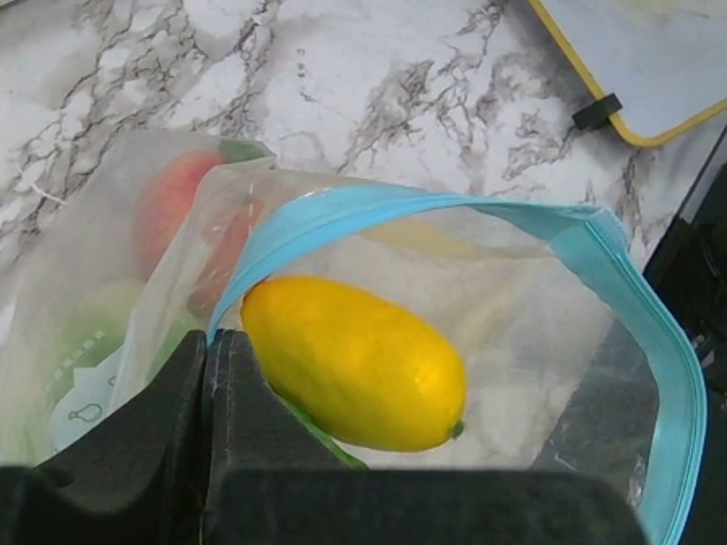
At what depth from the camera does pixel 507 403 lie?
1.424ft

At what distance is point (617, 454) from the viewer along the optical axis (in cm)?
44.0

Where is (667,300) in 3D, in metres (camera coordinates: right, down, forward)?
(0.199, 0.019, 0.507)

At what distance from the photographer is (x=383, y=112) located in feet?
1.570

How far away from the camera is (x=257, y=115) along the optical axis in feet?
1.426

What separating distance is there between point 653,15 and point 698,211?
14.7 cm

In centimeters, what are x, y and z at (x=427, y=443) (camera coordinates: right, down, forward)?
(2.1, 5.9, 25.1)

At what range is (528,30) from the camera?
56.9 centimetres

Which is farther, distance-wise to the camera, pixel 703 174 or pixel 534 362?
pixel 703 174

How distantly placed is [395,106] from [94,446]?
0.428 metres

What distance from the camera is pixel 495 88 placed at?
0.531 m

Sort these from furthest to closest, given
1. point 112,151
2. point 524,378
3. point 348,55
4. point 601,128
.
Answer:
point 601,128, point 348,55, point 524,378, point 112,151

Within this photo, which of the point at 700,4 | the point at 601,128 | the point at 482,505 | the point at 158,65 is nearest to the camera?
the point at 482,505

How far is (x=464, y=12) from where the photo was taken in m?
0.549

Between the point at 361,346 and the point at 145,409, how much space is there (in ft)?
0.536

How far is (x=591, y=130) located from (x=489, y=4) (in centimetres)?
12.6

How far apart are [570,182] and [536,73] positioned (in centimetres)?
9.3

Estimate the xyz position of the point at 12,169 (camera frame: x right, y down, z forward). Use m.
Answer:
(-0.189, -0.056, 0.355)

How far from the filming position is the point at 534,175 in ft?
1.685

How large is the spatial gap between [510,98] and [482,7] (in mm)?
83

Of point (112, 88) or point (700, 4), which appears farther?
point (700, 4)

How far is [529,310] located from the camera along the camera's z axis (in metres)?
0.457

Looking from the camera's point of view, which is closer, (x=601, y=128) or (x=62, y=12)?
(x=62, y=12)
